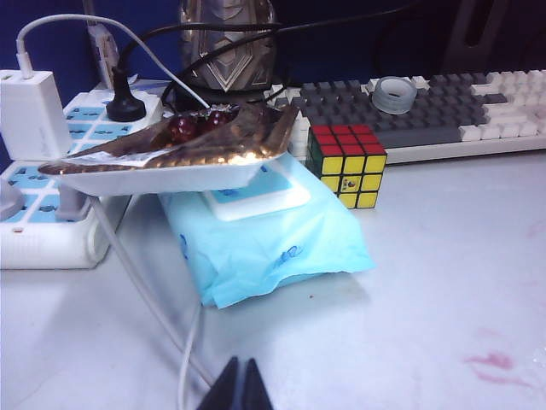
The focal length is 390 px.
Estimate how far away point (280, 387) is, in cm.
21.6
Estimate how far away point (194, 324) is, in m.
0.245
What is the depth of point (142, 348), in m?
0.233
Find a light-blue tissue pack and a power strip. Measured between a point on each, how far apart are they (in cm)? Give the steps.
Light-blue tissue pack: at (240, 260), depth: about 24.0 cm
Power strip: at (38, 241), depth: about 26.9 cm
Offset in the image plane: about 14.2 cm
Depth offset = 26.9 - 24.0 = 2.9 cm
Straight-line distance = sqrt(offset in the image plane^2 + depth offset^2) = sqrt(14.2^2 + 2.9^2) = 14.5 cm
